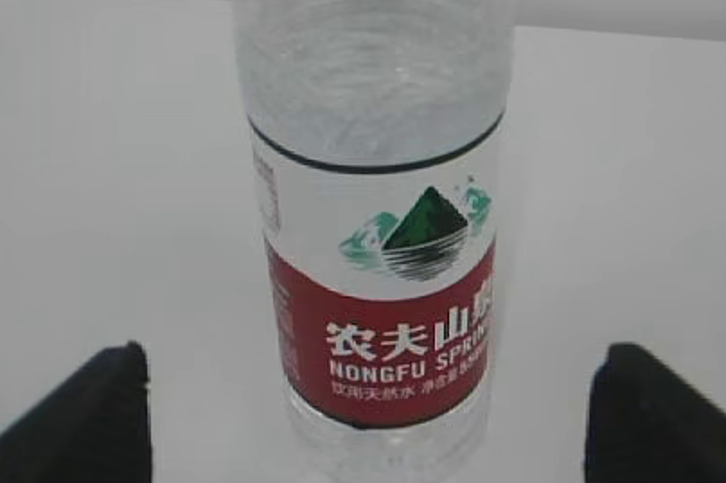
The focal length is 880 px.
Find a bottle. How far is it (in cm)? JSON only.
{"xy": [372, 2], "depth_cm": 17.8}
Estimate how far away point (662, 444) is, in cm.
9.4
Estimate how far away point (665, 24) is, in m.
0.487
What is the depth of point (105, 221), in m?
0.370
